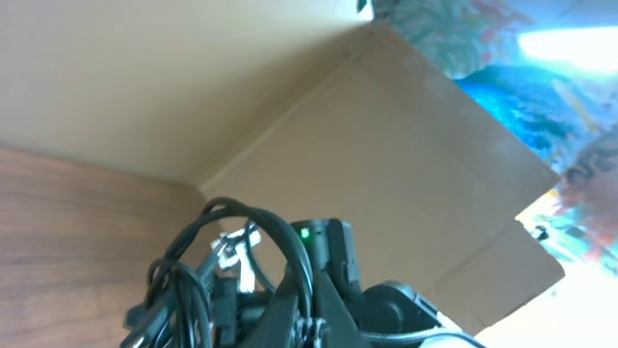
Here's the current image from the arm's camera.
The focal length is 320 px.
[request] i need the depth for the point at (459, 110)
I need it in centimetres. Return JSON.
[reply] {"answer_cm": 81.9}
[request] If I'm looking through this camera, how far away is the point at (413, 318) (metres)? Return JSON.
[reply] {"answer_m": 0.279}
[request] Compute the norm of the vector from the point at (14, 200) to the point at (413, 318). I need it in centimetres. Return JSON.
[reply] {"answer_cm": 60.6}
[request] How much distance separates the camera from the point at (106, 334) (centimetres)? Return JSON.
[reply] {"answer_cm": 46.6}
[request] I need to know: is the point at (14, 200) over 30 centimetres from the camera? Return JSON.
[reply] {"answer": true}
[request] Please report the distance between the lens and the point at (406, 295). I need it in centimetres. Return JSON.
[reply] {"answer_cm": 29.0}
